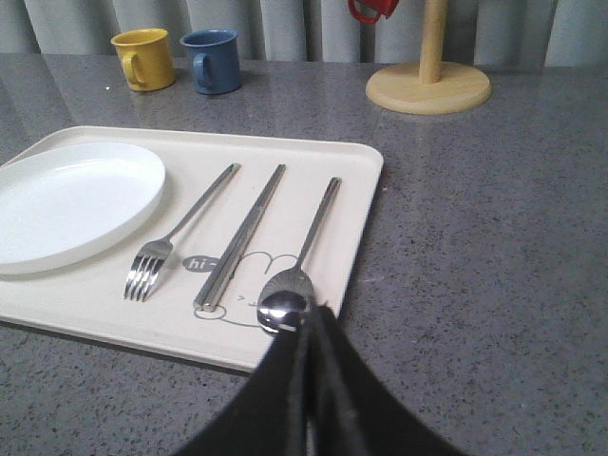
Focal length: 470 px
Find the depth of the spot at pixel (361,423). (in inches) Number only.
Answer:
2.7
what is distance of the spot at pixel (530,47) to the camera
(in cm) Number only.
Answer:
63.0
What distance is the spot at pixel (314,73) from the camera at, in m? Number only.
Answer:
0.666
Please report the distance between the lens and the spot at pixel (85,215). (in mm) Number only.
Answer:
409
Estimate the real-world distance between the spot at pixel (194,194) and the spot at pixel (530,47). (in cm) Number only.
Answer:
49.6
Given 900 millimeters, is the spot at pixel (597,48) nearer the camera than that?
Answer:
yes
